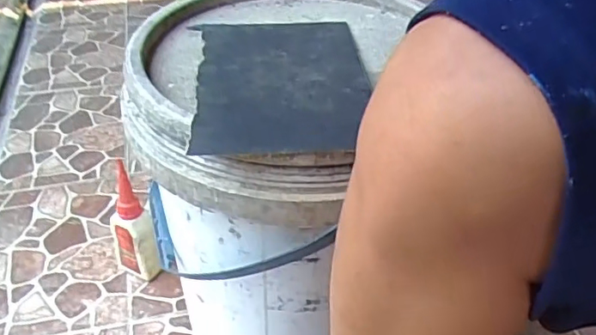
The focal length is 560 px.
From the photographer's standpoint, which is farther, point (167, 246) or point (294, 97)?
point (167, 246)

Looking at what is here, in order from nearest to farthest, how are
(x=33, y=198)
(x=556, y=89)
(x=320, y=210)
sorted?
1. (x=556, y=89)
2. (x=320, y=210)
3. (x=33, y=198)

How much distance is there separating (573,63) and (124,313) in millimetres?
673

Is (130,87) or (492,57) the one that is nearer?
(492,57)

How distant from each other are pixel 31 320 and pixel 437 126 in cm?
68.4

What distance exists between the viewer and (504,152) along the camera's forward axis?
190 millimetres

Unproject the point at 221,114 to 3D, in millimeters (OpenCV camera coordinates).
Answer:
(-55, -39, 409)

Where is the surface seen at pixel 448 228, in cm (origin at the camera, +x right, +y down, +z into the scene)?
(5.8, 2.3, 21.6)

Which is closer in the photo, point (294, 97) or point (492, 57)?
point (492, 57)

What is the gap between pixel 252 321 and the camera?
21.41 inches

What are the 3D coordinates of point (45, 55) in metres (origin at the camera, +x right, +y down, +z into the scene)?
(-0.564, -0.251, 1.255)

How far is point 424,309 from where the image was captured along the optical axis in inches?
10.37

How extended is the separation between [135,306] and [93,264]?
0.331ft

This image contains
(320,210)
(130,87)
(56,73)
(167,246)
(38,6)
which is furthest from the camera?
(38,6)

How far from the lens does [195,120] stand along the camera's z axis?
0.40 meters

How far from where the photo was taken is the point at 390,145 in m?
0.22

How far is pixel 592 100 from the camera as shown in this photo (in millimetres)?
174

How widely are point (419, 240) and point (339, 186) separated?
0.561 ft

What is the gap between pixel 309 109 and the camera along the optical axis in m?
0.41

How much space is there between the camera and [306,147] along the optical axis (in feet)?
1.24

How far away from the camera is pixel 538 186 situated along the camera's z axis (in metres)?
0.19

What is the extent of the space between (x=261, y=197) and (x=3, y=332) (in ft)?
1.61

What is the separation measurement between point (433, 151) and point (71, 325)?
0.65 metres
